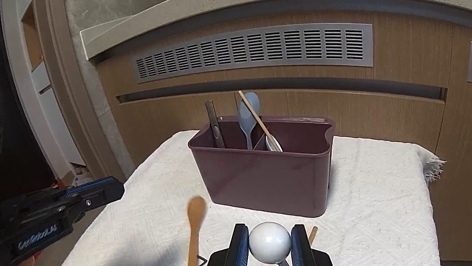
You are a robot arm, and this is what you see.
Q: teleop here, will the maroon utensil caddy at (266,173) fit between the pads at 25 centimetres open? True or false?
A: True
Q: which one closer to camera, the white ball-ended utensil at (270,242) or the maroon utensil caddy at (266,173)?
A: The white ball-ended utensil
